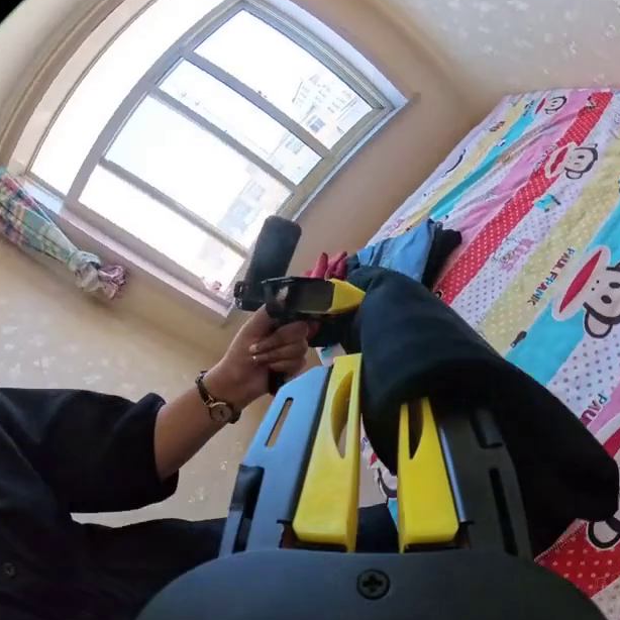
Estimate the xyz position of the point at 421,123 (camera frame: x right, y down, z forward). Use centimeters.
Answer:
(57.0, -111.2, 139.2)

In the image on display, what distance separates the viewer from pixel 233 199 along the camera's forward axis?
1.68 metres

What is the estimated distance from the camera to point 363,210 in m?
1.56

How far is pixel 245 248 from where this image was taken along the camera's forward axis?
5.847 feet

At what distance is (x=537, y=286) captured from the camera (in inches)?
17.93

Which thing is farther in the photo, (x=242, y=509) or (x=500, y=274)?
(x=500, y=274)

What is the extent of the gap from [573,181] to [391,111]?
123.3cm

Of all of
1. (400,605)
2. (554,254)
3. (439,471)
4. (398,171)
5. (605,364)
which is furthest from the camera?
(398,171)

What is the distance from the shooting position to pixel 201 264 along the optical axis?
5.807 feet

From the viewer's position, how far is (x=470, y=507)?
1.88 inches

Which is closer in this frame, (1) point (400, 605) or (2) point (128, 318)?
(1) point (400, 605)

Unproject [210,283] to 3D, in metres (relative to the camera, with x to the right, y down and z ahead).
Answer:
(-0.618, -0.177, 1.744)

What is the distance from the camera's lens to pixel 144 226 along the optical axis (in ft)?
5.36

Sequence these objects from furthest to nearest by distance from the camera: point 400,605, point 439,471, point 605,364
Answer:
1. point 605,364
2. point 439,471
3. point 400,605

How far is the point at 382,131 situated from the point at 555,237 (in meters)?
1.27

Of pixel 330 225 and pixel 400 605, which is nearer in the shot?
pixel 400 605

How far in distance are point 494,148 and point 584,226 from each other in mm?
629

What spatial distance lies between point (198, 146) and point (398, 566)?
1946 mm

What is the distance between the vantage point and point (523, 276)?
0.50 metres

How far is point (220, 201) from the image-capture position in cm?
167.3

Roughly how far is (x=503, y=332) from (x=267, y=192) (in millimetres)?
1578

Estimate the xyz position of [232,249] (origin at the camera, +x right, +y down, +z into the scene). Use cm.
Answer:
(-48.7, -38.0, 177.0)

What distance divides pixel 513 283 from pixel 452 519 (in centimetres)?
62.9
